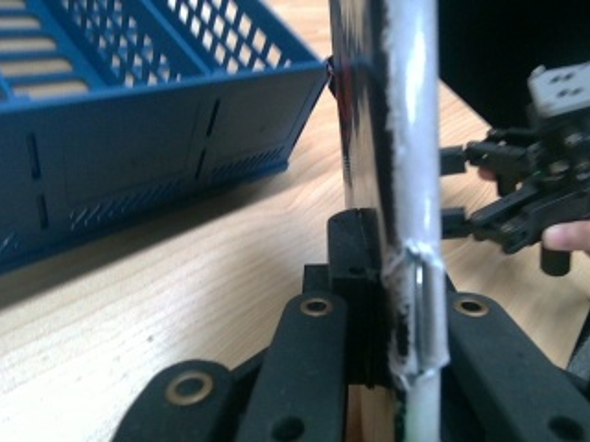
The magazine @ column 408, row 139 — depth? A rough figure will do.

5 cm

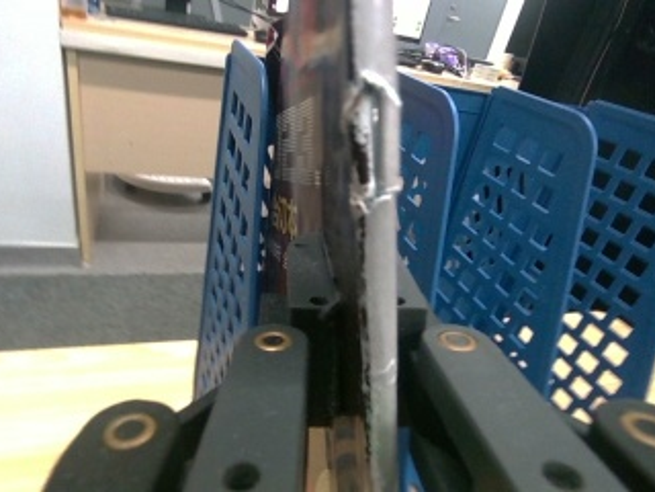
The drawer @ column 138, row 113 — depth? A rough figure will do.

124 cm

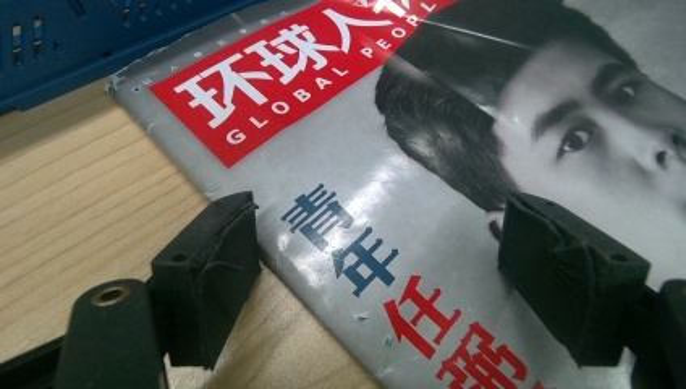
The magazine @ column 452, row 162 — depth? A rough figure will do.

11 cm

